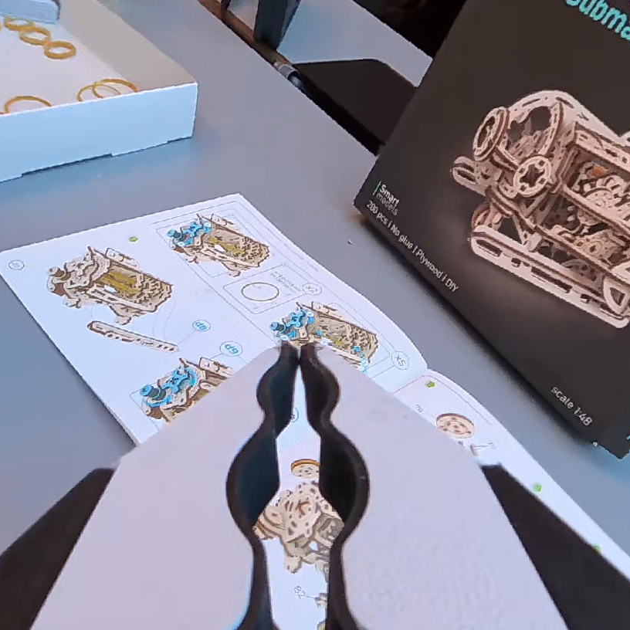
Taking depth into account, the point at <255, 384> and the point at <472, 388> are 0.203 m apart.
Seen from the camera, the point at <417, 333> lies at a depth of 0.318 m.
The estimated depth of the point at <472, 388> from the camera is 0.298 m.
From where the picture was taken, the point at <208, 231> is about 0.337 m away.
